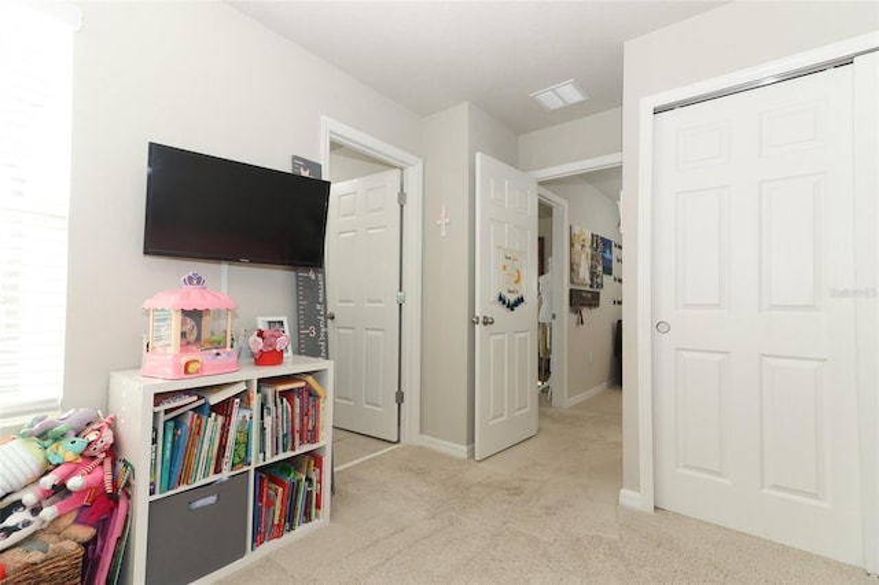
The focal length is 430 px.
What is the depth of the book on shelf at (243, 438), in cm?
178.9
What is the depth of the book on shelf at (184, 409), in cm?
164.4
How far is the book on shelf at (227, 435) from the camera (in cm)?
173.6
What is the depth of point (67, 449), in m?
1.454
